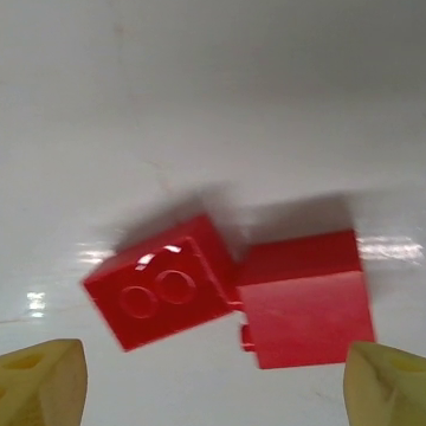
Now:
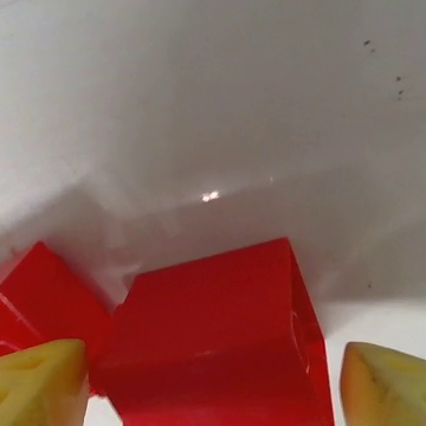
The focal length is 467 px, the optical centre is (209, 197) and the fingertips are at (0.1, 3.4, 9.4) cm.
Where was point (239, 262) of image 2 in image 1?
[323, 239]
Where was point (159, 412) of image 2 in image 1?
[268, 322]
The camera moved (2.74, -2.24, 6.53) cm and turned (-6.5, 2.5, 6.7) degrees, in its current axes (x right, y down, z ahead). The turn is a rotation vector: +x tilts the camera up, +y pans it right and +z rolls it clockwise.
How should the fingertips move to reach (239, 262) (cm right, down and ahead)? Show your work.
In image 1: (323, 239)
Lens distortion: small
With the camera's turn undone = (323, 239) rotated by (6.5, -2.5, -6.7) degrees = (302, 174)
Shift in y = 174 - 262 = -88 px
Pixels from centre = 174 - 197 = -23 px
Depth = (focal length * move down - pixels from centre * move ahead) / shift = (467 * (-2.24) - (-23) * 6.53) / (-88) = (-1046.08 - (-150.19)) / (-88) = -895.89 / (-88) = 10.2 cm
Right of the camera = (x - centre x) * depth / focal length = (239 - 209) * 10.2 / 467 = 0.7 cm
Down from the camera = (y - centre y) * depth / focal length = (262 - 197) * 10.2 / 467 = 1.4 cm
Offset = (right, down, depth) - fingertips = (0.7, 1.4, 10.2) - (0.1, 3.4, 9.4) = (0.6, -2.0, 0.8) cm
Would closing now pinch that exact spot? no
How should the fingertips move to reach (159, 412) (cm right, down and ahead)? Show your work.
In image 1: (268, 322)
Lens distortion: small
With the camera's turn undone = (268, 322) rotated by (6.5, -2.5, -6.7) degrees = (257, 260)
Shift in y = 260 - 412 = -152 px
Pixels from centre = 260 - 197 = 63 px
Depth = (focal length * move down - pixels from centre * move ahead) / shift = (467 * (-2.24) - 63 * 6.53) / (-152) = (-1046.08 - 411.39) / (-152) = -1457.47 / (-152) = 9.6 cm
Right of the camera = (x - centre x) * depth / focal length = (159 - 209) * 9.6 / 467 = -1.0 cm
Down from the camera = (y - centre y) * depth / focal length = (412 - 197) * 9.6 / 467 = 4.4 cm
Offset = (right, down, depth) - fingertips = (-1.0, 4.4, 9.6) - (0.1, 3.4, 9.4) = (-1.1, 1.0, 0.2) cm
Would closing now pinch that exact spot? maybe
